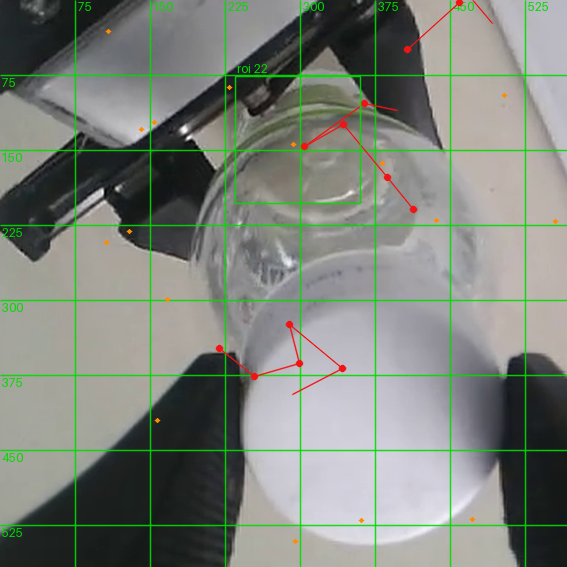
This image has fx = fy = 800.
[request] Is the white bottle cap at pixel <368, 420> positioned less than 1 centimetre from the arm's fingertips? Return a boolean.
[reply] False
